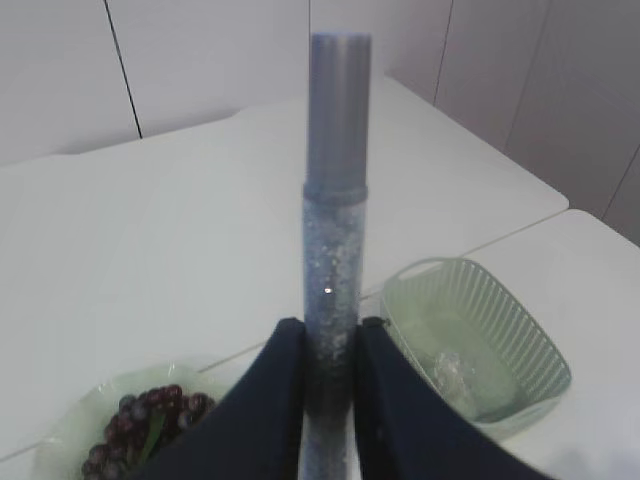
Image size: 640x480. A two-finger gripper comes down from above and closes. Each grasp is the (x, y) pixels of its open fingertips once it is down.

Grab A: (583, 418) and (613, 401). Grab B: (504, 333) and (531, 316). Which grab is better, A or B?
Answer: B

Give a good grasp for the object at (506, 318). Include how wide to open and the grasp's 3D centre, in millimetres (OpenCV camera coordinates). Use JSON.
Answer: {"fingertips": [[379, 351], [412, 343]], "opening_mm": 42, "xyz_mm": [88, 145, 577]}

